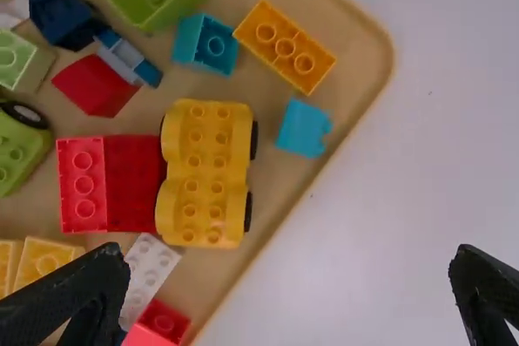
Q: Hand placement for shoving the teal brick near <206, 45> toward the gripper: left or right side of it, from the camera's view?
A: Left
Q: Which way, left or right, should the robot turn its wrist to bring the wide red studded block near <110, 182> to the middle of the picture?
A: Left
Q: Suppose the wooden tray near <367, 71> moved straight down the image without any sideways drift. Would it end up in the right half of the frame?
A: Yes
Q: If the camera turned toward the long white studded brick near <150, 272> and badly overshot, from which edge of the view would the long white studded brick near <150, 272> leave, left or right?
A: Right
Q: Is pulling the teal brick near <206, 45> to the left in the photo a way to move it away from the orange plastic brick near <285, 46>?
A: Yes
Q: If the photo were read like a map with north at the top, which of the small red plastic brick near <164, 324> or the teal brick near <206, 45> would be further south?
A: The small red plastic brick
